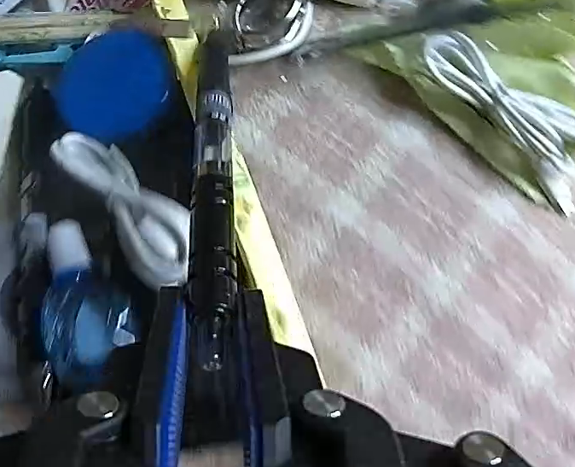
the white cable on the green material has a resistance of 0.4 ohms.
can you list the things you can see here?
there's a black pen, some white cables, a round blue object, a small bottle with blue in it, a yellow-edged box, some green material and a pink and white checked surface.
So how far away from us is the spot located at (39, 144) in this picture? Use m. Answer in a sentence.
The spot located at (39, 144) appears at a camera distance of 0.194 metres.
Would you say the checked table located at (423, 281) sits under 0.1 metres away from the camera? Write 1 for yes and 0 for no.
0
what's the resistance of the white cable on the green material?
0.4 ohms
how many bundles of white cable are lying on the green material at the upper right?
there's one bundle of white cable there.
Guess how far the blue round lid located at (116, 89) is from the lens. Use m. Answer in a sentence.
In this image, the depth of the blue round lid located at (116, 89) is roughly 0.189 metres.
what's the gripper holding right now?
a black pen
